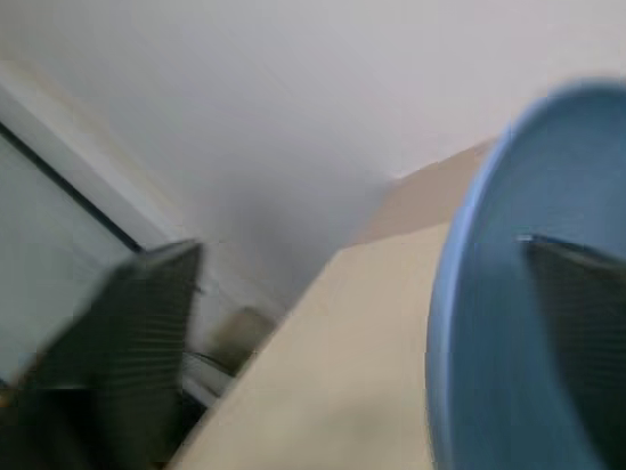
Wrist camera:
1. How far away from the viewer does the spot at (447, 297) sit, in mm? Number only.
90
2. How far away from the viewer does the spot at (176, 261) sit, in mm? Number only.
89
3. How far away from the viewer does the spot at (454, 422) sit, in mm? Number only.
85
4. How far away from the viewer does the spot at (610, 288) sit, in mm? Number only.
74
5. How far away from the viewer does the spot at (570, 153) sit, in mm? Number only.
127
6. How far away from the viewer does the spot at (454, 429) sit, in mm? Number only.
85
